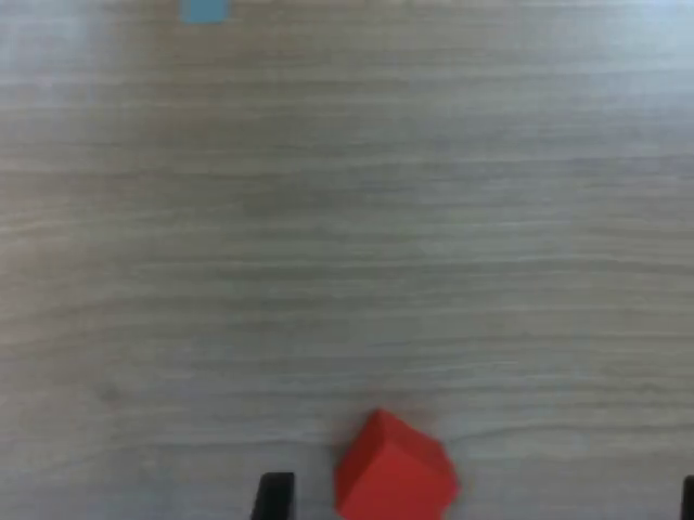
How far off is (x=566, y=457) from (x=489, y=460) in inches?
0.97

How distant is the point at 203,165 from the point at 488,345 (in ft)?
0.331

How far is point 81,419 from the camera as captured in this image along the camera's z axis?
0.659 ft

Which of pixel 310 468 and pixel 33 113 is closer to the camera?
pixel 33 113

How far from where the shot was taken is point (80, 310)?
0.195 meters

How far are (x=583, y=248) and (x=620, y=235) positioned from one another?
12 millimetres

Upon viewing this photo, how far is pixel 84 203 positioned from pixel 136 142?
0.075 ft

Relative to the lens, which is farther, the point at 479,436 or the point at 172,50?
the point at 479,436

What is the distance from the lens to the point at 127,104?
0.607 feet

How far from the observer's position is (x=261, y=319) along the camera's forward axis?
19.8cm

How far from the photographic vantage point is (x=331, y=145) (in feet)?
0.624

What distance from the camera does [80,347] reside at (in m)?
0.197

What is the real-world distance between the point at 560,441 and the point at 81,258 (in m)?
0.156

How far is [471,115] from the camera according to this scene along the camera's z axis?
0.191 meters

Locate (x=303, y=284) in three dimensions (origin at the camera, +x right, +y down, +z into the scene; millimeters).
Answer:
(-13, 7, 197)

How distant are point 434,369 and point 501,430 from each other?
30 millimetres

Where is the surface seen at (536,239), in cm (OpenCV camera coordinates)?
(5.7, -0.7, 19.9)

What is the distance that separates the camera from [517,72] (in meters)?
0.189

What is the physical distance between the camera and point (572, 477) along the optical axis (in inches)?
8.42

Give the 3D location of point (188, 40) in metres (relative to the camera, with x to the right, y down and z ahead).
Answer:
(-0.043, -0.061, 0.183)
